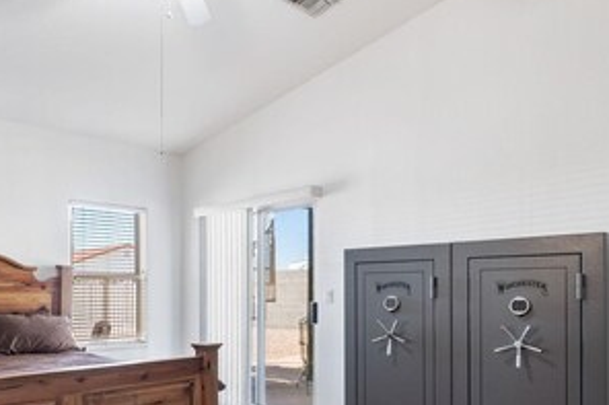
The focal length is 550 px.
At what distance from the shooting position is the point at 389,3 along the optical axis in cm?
404

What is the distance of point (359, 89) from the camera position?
178 inches

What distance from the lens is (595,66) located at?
3423mm

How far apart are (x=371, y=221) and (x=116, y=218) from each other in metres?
2.65

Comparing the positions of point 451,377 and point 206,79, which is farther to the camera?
point 206,79

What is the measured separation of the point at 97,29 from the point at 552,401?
11.3 ft

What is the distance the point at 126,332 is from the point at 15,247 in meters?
1.42

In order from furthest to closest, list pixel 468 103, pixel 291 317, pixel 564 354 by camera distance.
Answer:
pixel 291 317 → pixel 468 103 → pixel 564 354

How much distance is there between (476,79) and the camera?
3899 millimetres

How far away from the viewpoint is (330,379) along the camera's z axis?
433cm

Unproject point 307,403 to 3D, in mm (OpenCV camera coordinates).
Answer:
(19, 1944, 5090)

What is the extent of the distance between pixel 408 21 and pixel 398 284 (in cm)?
194

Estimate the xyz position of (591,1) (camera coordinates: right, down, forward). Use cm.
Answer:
(154, -106, 349)

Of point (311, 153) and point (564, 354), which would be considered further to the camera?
point (311, 153)

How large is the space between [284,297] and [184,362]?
2.70 m

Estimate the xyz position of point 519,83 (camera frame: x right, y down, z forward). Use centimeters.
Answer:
(127, -68, 370)

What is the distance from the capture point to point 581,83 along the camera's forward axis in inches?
136

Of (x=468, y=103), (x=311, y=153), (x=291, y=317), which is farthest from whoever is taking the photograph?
(x=291, y=317)

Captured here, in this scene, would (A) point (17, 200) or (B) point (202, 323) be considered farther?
(B) point (202, 323)

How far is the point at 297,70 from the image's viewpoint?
470cm

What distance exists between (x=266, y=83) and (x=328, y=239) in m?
1.41

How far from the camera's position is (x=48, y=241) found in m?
4.73

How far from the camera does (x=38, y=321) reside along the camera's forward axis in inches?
158
